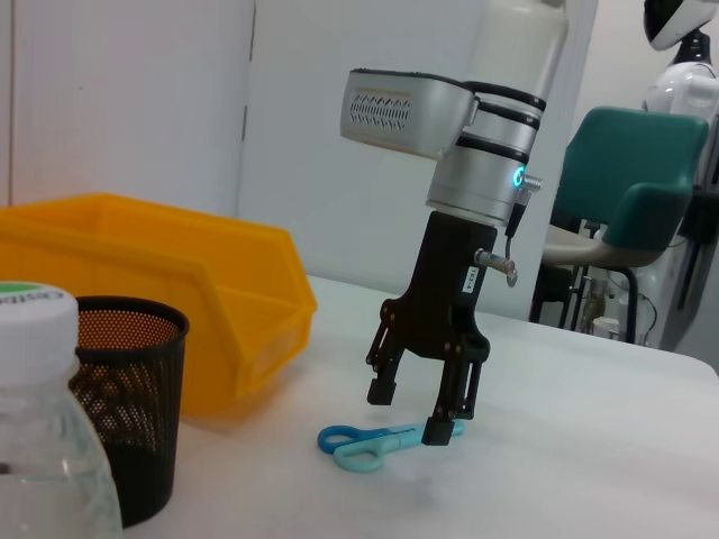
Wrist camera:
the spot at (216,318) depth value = 45 cm
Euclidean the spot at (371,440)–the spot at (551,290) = 184 cm
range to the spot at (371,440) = 48 cm
